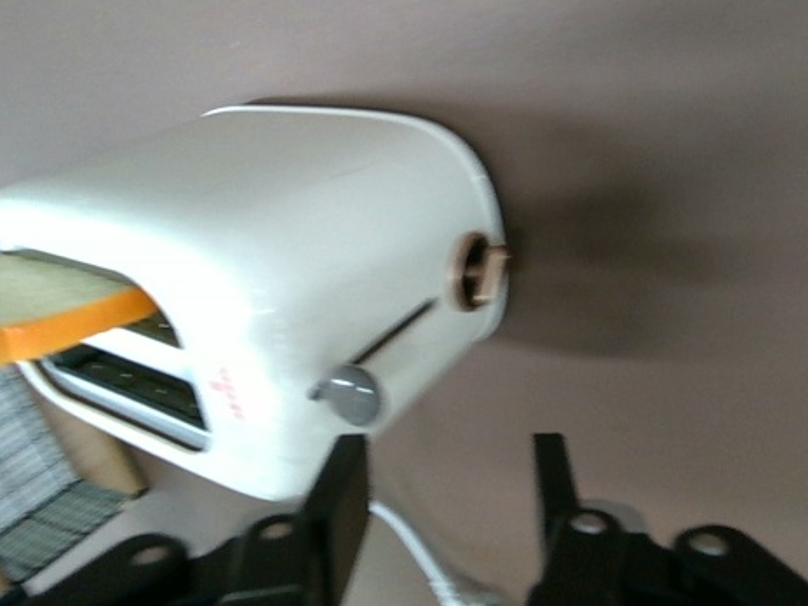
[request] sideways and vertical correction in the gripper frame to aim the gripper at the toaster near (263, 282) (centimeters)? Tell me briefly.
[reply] Move the gripper 7.2 cm left and 2.1 cm up.
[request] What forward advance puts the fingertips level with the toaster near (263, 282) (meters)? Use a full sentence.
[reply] Only counting the approach direction, the toaster near (263, 282) is forward of the fingertip plane by 0.085 m.
